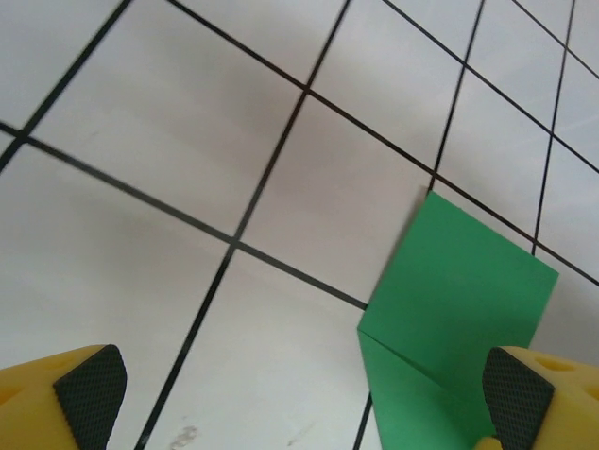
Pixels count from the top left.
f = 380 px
Query: quick q: the spot at pixel (250, 225) under 40cm from the cam? Yes or no?
Result: yes
Query: quick q: the spot at pixel (280, 161) under 50cm from the cam? Yes or no?
Result: yes
Query: quick q: the spot at pixel (261, 372) under 23cm from the cam? Yes or no?
Result: yes
Query: quick q: the spot at pixel (258, 23) under 10cm from the cam? Yes or no?
Result: no
Query: quick q: the spot at pixel (368, 368) under 46cm from the cam? Yes or no?
Result: yes
